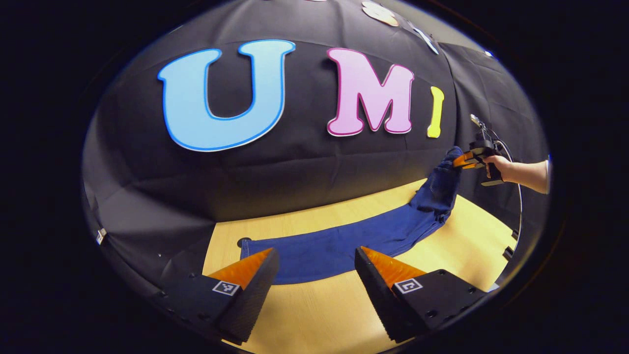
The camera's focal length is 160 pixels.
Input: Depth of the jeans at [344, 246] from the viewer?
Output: 425 mm
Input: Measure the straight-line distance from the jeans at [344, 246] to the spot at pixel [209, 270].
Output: 420 mm
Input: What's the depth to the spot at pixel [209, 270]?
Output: 312 mm
